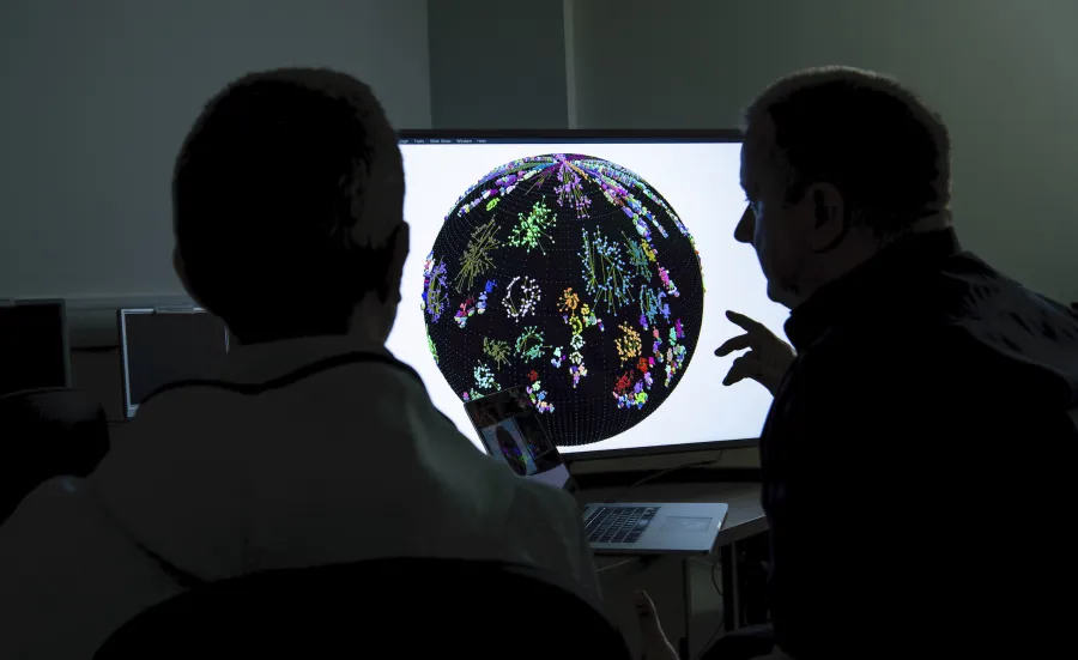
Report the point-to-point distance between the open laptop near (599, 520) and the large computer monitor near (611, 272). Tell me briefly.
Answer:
0.47 metres
